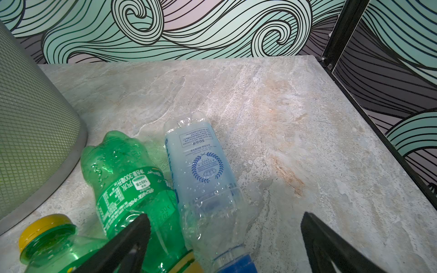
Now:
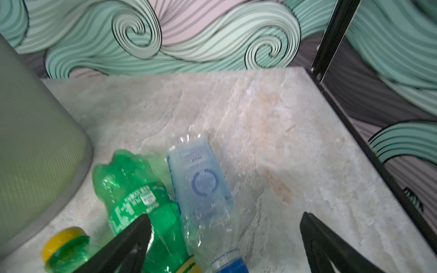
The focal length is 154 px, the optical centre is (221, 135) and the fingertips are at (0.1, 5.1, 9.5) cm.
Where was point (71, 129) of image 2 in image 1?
[65, 112]
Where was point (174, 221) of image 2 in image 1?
[172, 211]
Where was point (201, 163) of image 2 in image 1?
[203, 146]
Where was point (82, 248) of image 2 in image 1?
[66, 239]
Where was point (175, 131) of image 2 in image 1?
[176, 117]
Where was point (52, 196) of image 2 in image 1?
[39, 181]
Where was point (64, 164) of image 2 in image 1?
[54, 147]
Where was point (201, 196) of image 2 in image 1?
[202, 182]
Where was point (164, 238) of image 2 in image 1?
[159, 230]
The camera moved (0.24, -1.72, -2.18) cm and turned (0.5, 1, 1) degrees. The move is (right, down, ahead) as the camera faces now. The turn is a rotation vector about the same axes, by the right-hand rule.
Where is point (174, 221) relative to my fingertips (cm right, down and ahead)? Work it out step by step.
Same point in image 1: (172, 211)
Lens distortion: small
With the camera's turn undone = (172, 211) rotated by (-0.5, -1, -1) degrees = (170, 214)
Disparity in y = 214 - 221 = -7 px, too small to triangulate
Depth ≈ 15.1 cm
Right of the camera ≈ -4.6 cm
Down from the camera ≈ 7.9 cm
Offset = (right, down, depth) - fingertips = (-4.6, 7.9, 15.1) - (0.1, 5.1, 9.5) = (-4.7, 2.8, 5.6) cm
Would closing now pinch that exact spot? no
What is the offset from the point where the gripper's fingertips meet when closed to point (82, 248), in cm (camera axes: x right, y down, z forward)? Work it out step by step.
Same point in image 1: (66, 239)
Lens distortion: small
With the camera's turn undone = (66, 239) rotated by (-0.5, -1, -1) degrees = (61, 246)
Disparity in x = 61 - 82 = -21 px
Pixels from centre = 61 - 221 = -160 px
Depth = (focal length * move right - pixels from centre * move ahead) / disparity = (154 * 0.24 - (-160) * (-2.18)) / (-21) = (36.96 - 348.8) / (-21) = -311.84 / (-21) = 14.8 cm
Right of the camera ≈ -13.5 cm
Down from the camera ≈ 10.2 cm
Offset = (right, down, depth) - fingertips = (-13.5, 10.2, 14.8) - (0.1, 5.1, 9.5) = (-13.6, 5.1, 5.3) cm
Would closing now pinch that exact spot? no
